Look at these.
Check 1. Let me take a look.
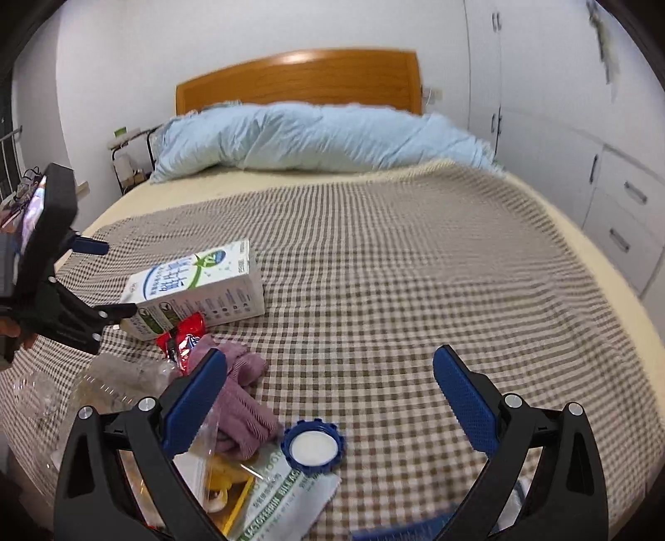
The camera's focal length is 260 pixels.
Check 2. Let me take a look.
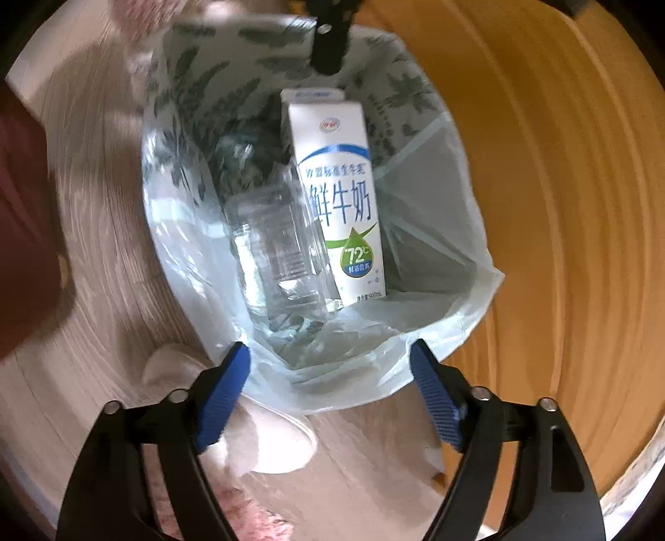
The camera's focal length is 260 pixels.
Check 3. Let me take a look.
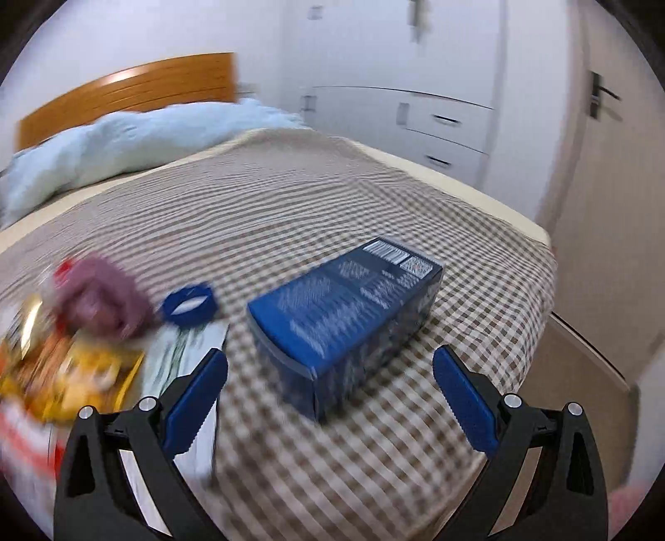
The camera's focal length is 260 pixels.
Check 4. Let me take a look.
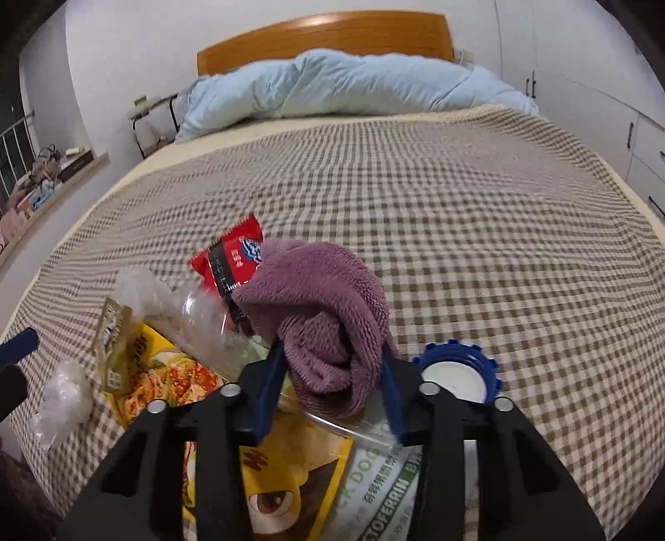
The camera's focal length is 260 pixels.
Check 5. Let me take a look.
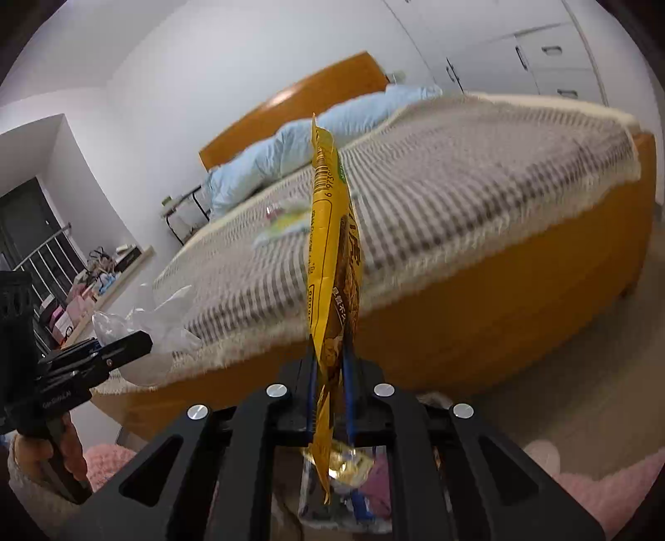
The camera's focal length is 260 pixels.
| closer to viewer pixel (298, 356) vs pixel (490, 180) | Pixel (490, 180) |
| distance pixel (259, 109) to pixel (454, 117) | 181 centimetres |
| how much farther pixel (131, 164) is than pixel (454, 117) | 113 centimetres |
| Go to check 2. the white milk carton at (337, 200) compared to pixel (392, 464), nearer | The white milk carton at (337, 200) |
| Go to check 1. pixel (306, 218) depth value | 52 centimetres |
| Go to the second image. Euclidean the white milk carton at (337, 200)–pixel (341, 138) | 6 centimetres |
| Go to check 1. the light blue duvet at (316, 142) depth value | 67 centimetres |
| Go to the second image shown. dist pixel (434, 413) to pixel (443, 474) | 67 centimetres |
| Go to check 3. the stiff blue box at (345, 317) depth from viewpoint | 13 centimetres |
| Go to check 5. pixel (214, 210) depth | 149 centimetres |
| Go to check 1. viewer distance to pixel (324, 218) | 51 centimetres |
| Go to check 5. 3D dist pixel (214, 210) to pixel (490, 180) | 160 centimetres |
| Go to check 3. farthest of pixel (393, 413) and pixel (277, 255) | Pixel (277, 255) |
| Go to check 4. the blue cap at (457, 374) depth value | 13 centimetres |
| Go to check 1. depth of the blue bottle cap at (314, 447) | 18 centimetres |
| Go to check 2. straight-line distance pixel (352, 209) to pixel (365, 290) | 8 centimetres |
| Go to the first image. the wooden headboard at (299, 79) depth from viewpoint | 136 centimetres |
